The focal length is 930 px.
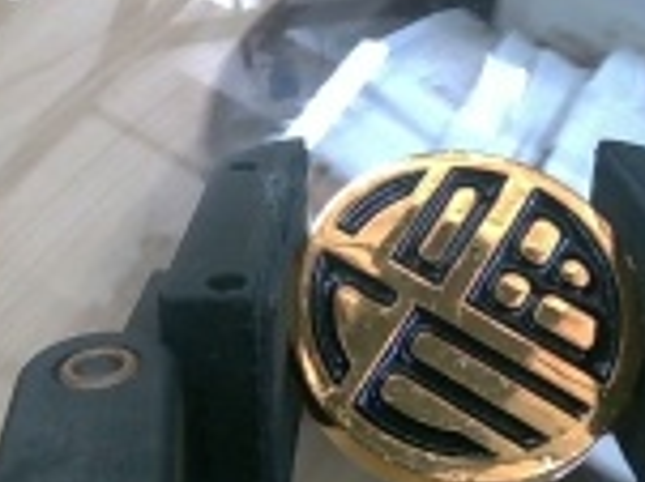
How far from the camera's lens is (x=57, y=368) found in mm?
71

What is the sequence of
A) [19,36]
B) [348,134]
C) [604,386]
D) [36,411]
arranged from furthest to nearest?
1. [19,36]
2. [348,134]
3. [604,386]
4. [36,411]

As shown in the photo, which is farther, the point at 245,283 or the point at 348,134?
the point at 348,134

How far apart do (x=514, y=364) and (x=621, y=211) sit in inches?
0.79

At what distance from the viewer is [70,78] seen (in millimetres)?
260

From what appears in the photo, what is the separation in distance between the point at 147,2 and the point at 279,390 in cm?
21.4

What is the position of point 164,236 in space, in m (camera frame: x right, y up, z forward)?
(-0.040, 0.001, 0.237)

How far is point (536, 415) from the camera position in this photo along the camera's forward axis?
8.9cm

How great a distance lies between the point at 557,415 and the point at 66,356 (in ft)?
0.151

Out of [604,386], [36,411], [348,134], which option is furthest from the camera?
[348,134]

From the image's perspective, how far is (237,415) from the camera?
0.248 feet

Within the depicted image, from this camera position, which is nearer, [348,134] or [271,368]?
[271,368]

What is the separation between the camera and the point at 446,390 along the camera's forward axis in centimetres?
9.1

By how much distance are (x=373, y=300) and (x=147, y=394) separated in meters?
0.033

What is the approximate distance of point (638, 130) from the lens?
20.2 centimetres

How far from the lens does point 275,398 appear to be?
81 mm

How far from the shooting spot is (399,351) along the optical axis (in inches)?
3.66

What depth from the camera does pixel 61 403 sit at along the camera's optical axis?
6.7 cm

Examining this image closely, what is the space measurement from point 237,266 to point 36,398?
1.9cm

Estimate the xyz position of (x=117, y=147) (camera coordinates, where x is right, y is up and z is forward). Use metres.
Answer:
(-0.054, 0.025, 0.249)

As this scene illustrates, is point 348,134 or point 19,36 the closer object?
point 348,134

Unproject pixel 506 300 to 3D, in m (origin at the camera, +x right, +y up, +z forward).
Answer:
(0.019, -0.006, 0.094)
